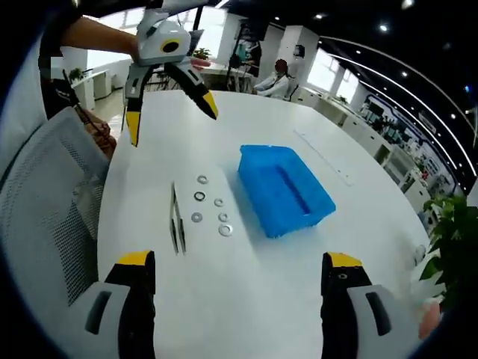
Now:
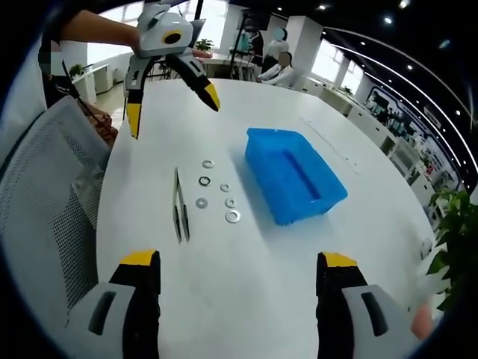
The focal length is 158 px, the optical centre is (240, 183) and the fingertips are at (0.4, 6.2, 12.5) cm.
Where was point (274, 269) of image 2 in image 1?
[264, 279]
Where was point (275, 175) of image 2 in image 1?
[266, 191]
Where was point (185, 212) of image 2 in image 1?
[182, 225]
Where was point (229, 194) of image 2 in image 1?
[223, 209]
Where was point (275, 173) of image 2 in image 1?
[266, 189]
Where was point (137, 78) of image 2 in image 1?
[136, 86]
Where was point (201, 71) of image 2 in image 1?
[199, 79]
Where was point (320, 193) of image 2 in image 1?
[309, 207]
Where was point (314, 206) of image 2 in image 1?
[304, 220]
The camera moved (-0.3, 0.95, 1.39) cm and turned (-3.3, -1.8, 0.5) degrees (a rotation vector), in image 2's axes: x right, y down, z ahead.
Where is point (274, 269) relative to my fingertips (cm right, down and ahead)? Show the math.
Match in image 1: (264, 279)
Lens distortion: too large to triangulate
Depth by eye ≈ 16.5 cm
Right of the camera ≈ 4.1 cm
Down from the camera ≈ 10.3 cm
From the fingertips = (right, down, depth) - fingertips = (4.1, 10.3, 16.5) - (0.4, 6.2, 12.5) = (3.7, 4.1, 4.0) cm
Would the fingertips close on that exact spot? no
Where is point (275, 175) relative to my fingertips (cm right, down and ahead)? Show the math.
Match in image 1: (266, 191)
Lens distortion: small
Corrected for the turn = (266, 191) rotated by (3.3, 1.8, -0.5) degrees = (271, 182)
Disparity in y = 182 - 175 = 7 px, too small to triangulate
Depth by eye ≈ 20.3 cm
Right of the camera = (x - centre x) · depth / focal length = (275 - 240) · 20.3 / 158 = 4.5 cm
Down from the camera = (y - centre y) · depth / focal length = (175 - 183) · 20.3 / 158 = -1.0 cm
From the fingertips = (right, down, depth) - fingertips = (4.5, -1.0, 20.3) - (0.4, 6.2, 12.5) = (4.1, -7.2, 7.8) cm
Would the fingertips close on that exact spot? no
